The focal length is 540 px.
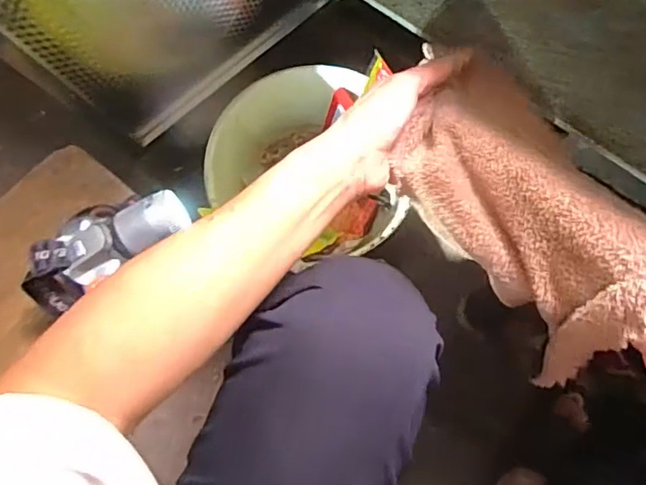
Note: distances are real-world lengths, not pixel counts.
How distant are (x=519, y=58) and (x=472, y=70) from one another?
1.149ft

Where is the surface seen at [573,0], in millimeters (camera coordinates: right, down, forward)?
(376, -361, 724)

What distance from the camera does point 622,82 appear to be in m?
0.70

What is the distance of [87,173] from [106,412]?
369 millimetres

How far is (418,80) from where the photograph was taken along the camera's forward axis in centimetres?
36.9

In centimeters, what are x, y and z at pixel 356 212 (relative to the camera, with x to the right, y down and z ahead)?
(5.6, -5.1, 82.5)

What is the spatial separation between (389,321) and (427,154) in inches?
4.89

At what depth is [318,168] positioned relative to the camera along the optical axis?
35.6 centimetres

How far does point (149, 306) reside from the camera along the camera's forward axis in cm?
32.2

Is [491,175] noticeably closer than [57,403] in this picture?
No

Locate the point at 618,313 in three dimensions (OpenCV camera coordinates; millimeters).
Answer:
(200, 47, 354)

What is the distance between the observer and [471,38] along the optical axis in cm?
73.9

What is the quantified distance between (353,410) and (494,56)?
575mm

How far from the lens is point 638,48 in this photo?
0.69 metres

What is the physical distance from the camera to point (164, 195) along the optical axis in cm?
53.0

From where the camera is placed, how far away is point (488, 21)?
72.7 centimetres

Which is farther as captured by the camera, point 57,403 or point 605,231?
point 605,231

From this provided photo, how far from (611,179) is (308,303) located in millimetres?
601

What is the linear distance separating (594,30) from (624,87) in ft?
0.31

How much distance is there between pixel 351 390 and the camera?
1.206ft
